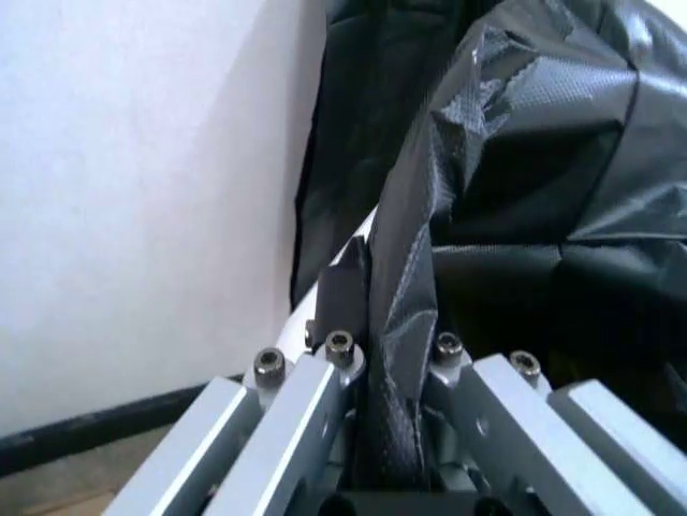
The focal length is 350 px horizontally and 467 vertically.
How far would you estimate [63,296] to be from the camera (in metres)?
0.340

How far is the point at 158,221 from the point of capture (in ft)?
1.119

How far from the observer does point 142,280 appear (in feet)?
1.199

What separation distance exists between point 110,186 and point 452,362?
0.327 m

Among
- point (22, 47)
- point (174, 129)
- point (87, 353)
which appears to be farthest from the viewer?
point (87, 353)

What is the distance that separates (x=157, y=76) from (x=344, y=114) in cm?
15.5

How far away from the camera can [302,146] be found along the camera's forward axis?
366 millimetres

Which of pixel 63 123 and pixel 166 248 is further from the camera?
pixel 166 248

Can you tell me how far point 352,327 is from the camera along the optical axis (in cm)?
10.2

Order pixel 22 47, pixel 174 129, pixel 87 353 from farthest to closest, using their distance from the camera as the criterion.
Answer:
pixel 87 353, pixel 174 129, pixel 22 47

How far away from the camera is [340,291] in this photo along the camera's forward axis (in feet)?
0.371

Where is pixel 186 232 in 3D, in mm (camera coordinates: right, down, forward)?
(-162, -23, 359)

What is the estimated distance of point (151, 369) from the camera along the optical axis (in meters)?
0.433

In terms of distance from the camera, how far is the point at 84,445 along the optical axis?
444 mm

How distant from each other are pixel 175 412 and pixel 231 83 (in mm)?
354

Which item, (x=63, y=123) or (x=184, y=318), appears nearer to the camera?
(x=63, y=123)

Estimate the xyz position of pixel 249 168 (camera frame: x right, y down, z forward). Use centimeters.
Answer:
(-9.5, -7.1, 35.1)

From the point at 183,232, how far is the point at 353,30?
0.225 meters

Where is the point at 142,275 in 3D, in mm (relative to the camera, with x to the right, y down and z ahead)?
(-211, 11, 363)

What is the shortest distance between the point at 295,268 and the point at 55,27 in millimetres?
230

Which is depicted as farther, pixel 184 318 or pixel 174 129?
pixel 184 318

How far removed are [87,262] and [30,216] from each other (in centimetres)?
5.3

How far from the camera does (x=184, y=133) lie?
0.310m
